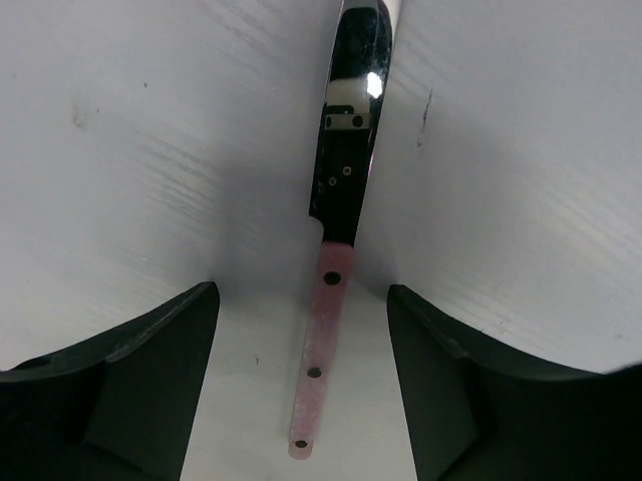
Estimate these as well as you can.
> Depth comparison between the spot at pixel (x=307, y=254) and the spot at pixel (x=187, y=380): which is farther? Answer in a sentence.
The spot at pixel (x=307, y=254) is more distant.
